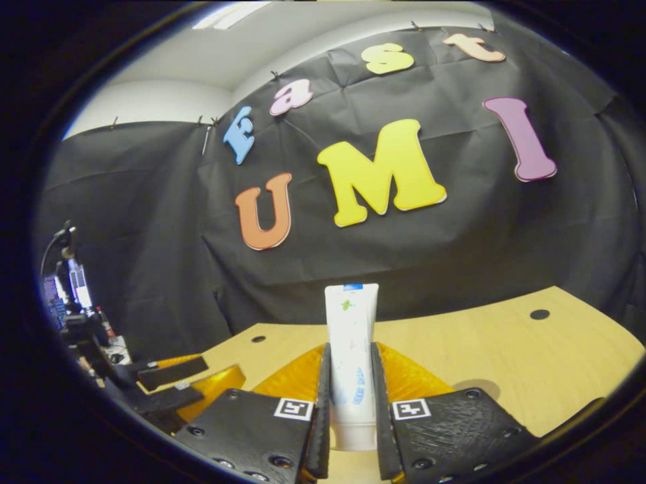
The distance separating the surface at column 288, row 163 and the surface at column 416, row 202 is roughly 0.528m.
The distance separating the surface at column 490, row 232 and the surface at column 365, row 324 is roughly 0.517m.
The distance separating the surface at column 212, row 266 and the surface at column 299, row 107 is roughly 0.968m.
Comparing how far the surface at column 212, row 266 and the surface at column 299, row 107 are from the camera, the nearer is the surface at column 299, row 107.
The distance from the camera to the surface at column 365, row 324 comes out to 0.132m.
